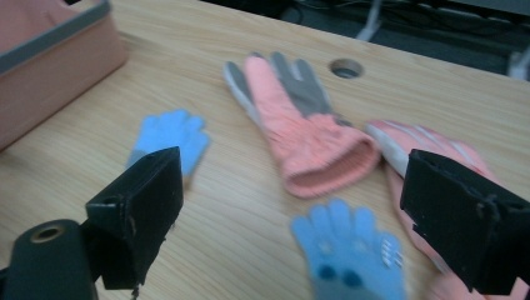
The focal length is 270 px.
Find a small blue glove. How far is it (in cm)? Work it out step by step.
Position in the image: (351, 253)
Edges: (307, 256), (399, 245)
Apparent span = √((399 - 307)² + (256 - 245)²) = 93 px
Actual span ≈ 7.9 cm
Distance from the camera = focal length · actual span / apparent span = 270 · 7.9 / 93 = 22.9 cm
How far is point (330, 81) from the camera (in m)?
0.376
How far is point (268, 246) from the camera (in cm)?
23.5
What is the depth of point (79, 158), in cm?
29.9
